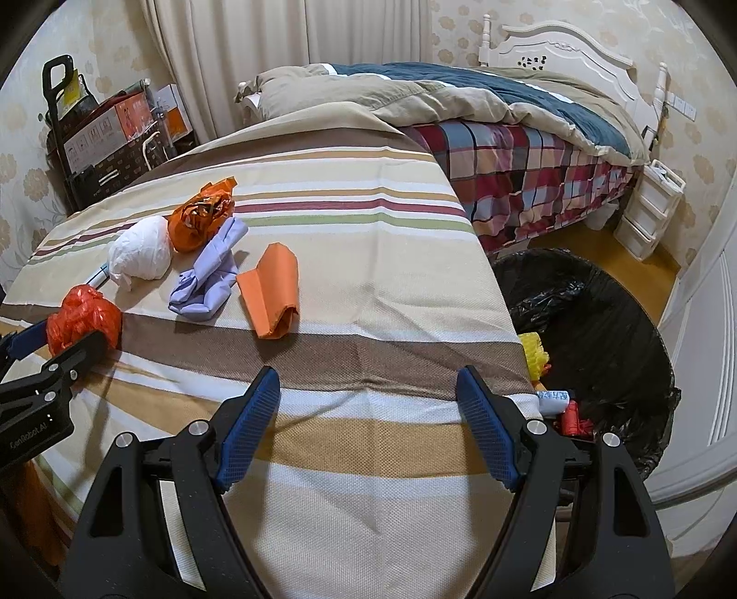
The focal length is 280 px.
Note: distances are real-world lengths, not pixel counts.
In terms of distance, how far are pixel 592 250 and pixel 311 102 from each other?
4.866 ft

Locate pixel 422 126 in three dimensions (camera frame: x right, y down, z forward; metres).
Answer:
(0.092, -0.293, 0.420)

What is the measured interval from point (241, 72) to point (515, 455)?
6.869 feet

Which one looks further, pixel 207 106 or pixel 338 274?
pixel 207 106

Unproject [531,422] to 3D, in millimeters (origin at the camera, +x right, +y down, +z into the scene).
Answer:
(51, 39, 72)

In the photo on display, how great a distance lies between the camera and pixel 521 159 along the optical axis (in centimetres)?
54.7

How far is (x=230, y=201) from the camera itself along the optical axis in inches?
7.07

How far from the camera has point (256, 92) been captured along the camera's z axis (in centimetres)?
86.1

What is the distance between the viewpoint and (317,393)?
4.64 inches

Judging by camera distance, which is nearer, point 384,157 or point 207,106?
point 384,157

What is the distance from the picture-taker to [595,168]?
74.5cm

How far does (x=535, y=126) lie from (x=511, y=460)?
722 mm

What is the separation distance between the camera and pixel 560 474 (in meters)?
0.050

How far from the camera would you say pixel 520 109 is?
0.460 metres

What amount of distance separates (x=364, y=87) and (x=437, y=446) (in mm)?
497

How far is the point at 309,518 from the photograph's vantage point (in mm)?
83

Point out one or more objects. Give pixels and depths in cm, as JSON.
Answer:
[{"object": "black-lined bin", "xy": [609, 322], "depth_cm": 25.8}]

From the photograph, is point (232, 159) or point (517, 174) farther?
point (517, 174)
